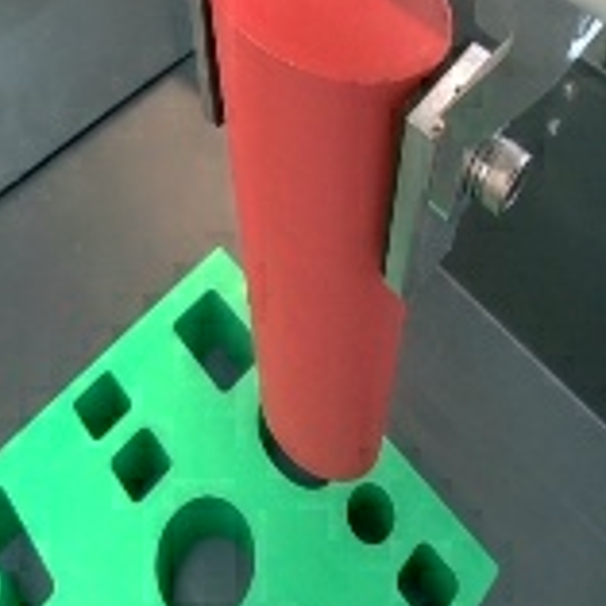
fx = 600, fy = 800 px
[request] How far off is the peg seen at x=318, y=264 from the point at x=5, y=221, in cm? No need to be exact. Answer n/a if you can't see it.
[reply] 42 cm
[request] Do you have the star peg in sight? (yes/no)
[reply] no
